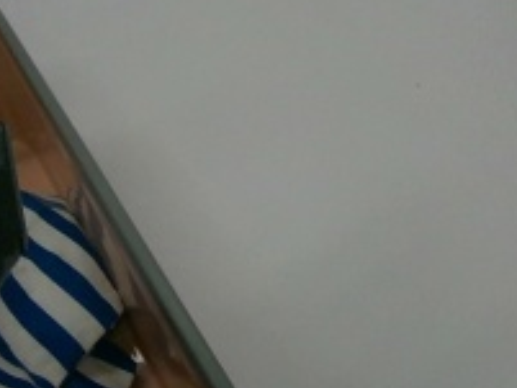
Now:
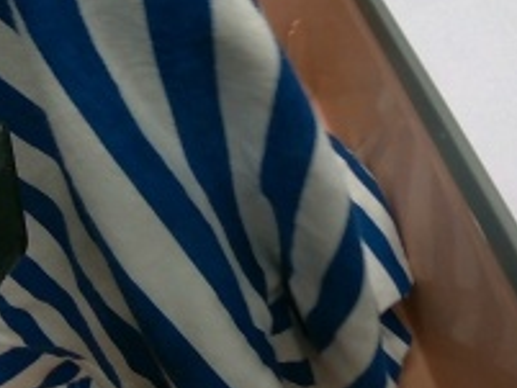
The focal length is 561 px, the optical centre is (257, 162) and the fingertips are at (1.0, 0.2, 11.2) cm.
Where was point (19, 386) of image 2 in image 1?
out of view
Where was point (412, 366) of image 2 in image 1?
out of view
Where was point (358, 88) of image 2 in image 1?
[49, 140]
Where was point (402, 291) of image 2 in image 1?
[106, 324]
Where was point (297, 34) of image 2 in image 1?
out of view
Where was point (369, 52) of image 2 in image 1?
[39, 105]
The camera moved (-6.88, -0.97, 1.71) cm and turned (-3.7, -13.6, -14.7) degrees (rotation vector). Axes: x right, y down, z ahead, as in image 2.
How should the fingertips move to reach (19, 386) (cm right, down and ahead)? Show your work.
Same point in image 1: out of view, so can't triangulate
Depth ≈ 20.9 cm
Right of the camera ≈ -9.0 cm
Down from the camera ≈ 8.5 cm
From the fingertips = (right, down, depth) − fingertips = (-9.0, 8.5, 20.9) − (1.0, 0.2, 11.2) = (-10.0, 8.3, 9.7) cm
Between the fingers? no
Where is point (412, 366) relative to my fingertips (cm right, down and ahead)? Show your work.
Same point in image 1: out of view, so can't triangulate
Depth ≈ 21.3 cm
Right of the camera = (x − centre x) × depth / focal length = (412 − 257) × 21.3 / 561 = 5.9 cm
Down from the camera = (y − centre y) × depth / focal length = (366 − 162) × 21.3 / 561 = 7.7 cm
From the fingertips = (right, down, depth) − fingertips = (5.9, 7.7, 21.3) − (1.0, 0.2, 11.2) = (4.9, 7.5, 10.1) cm
Between the fingers? no
